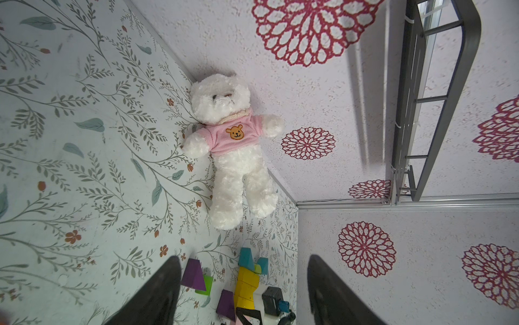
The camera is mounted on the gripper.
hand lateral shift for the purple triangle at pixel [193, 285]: left by 0.02 meters
